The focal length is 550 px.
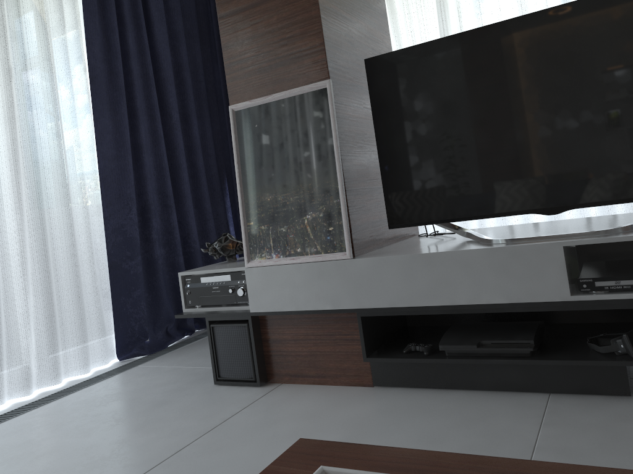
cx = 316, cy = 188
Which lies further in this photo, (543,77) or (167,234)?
(167,234)

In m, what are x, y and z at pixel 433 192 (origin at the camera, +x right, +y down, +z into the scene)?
(0.45, 0.02, 2.11)

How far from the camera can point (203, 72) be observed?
4.07 metres

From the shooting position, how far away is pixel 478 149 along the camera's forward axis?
6.65ft

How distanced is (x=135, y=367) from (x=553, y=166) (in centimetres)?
232

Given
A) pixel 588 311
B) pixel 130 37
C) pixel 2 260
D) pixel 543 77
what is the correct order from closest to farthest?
pixel 543 77 → pixel 588 311 → pixel 2 260 → pixel 130 37

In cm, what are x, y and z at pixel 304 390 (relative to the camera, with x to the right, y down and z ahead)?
(-5, 81, 217)

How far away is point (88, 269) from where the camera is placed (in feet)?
9.98

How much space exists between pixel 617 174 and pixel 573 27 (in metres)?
0.52

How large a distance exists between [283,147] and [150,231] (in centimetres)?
157

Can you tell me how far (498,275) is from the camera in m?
1.81

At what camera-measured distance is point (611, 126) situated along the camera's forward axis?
5.96 feet

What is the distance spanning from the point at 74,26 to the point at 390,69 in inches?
79.3

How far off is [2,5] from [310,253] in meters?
2.04

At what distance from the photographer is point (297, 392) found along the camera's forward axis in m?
2.16

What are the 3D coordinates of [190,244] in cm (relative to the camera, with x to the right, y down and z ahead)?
(-85, 38, 370)

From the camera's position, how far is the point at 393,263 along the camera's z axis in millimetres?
1985

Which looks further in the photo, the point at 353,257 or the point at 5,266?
the point at 5,266

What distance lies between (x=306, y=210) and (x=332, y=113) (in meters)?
0.40

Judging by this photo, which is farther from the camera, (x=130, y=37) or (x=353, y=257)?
(x=130, y=37)

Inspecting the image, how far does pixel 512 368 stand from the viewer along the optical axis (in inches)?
72.9

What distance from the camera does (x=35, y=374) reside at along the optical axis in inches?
106

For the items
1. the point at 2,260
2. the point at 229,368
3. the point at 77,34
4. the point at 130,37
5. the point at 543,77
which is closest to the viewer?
the point at 543,77
